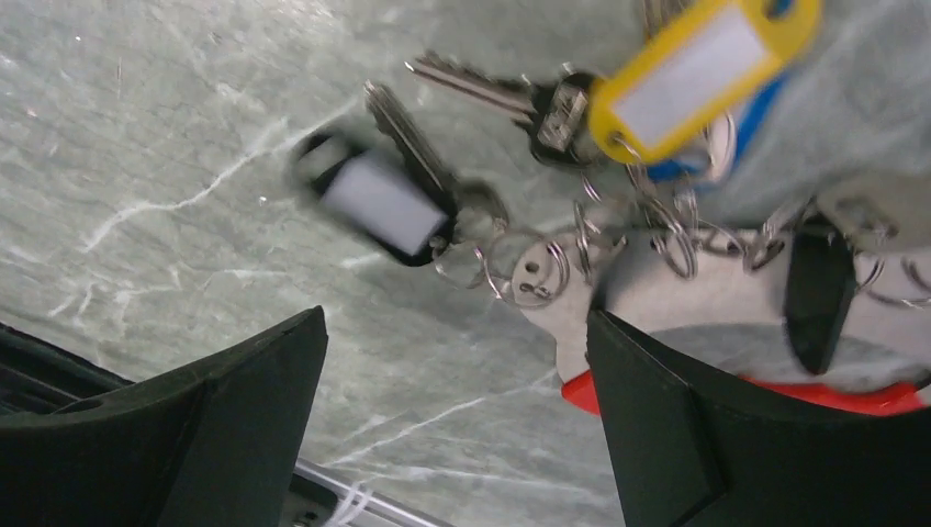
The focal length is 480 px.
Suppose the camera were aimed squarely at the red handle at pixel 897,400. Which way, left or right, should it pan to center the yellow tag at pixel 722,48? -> left
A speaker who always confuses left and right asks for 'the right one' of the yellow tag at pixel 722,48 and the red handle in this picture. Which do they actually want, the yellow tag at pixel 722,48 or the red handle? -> the yellow tag
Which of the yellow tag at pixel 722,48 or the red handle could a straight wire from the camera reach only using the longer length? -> the red handle
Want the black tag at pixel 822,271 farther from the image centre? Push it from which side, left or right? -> left
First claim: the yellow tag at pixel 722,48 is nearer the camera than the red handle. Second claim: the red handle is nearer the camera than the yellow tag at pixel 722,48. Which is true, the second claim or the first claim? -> the first claim
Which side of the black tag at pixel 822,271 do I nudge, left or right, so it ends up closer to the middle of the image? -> right
